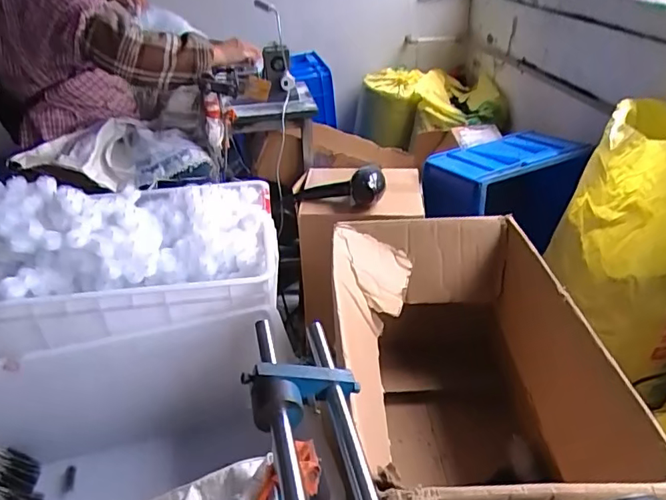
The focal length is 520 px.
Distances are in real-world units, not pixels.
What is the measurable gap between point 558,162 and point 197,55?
91.4cm

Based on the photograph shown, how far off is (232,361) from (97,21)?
2.697ft

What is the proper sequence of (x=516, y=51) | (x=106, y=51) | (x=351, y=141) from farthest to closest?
(x=516, y=51) → (x=351, y=141) → (x=106, y=51)

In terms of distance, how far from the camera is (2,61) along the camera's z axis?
1235 mm

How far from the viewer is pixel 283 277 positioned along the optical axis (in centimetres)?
177.7

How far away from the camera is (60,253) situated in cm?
94.3

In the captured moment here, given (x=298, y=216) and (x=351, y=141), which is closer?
(x=298, y=216)

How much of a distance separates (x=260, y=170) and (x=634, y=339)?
3.766ft

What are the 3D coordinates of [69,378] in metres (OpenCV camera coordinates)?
(-0.459, 0.223, 0.890)

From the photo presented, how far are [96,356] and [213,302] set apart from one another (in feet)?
0.73

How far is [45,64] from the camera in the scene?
4.035 ft

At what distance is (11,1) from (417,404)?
3.910 feet

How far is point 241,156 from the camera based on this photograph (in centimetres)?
179.5

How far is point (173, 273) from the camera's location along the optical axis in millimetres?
970

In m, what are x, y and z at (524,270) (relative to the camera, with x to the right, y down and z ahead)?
(0.332, 0.036, 0.931)

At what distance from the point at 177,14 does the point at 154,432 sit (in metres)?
1.17

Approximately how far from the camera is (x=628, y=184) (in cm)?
91.1

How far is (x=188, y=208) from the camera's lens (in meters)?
1.08

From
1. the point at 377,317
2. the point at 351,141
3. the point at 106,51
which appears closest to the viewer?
the point at 377,317

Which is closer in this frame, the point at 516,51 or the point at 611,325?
the point at 611,325

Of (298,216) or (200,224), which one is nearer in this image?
(200,224)

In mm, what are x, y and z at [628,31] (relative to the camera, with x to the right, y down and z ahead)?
(756, -560, 1382)

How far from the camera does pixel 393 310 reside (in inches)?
34.17
